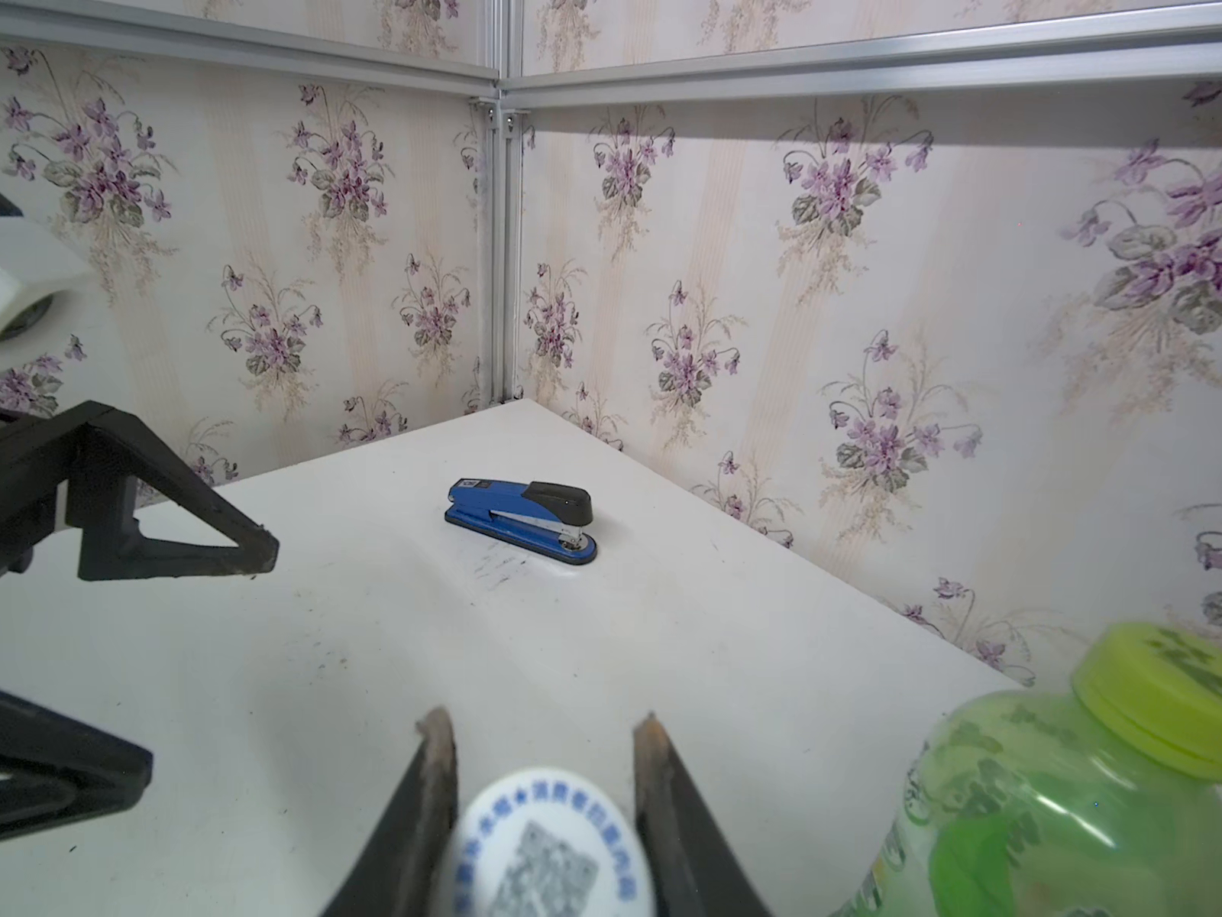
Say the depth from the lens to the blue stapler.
47.7 cm

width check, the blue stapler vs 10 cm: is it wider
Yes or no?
no

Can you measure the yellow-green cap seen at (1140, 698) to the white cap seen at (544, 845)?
15.4 cm

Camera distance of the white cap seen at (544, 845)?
6.9 cm

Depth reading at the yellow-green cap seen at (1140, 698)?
12.3 cm

